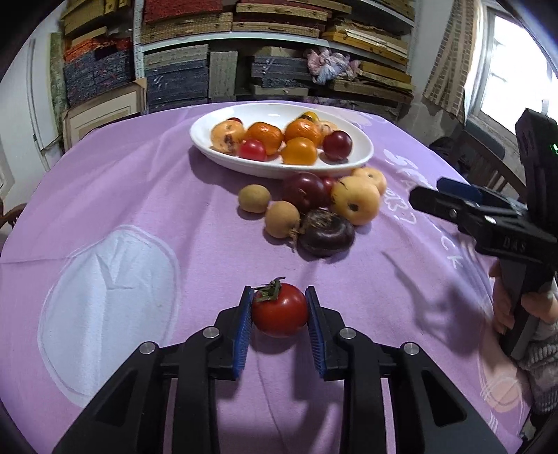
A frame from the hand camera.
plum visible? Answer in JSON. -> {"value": true}
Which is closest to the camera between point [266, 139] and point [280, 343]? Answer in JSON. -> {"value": "point [280, 343]"}
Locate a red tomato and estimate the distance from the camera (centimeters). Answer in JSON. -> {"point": [280, 309], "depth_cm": 9.7}
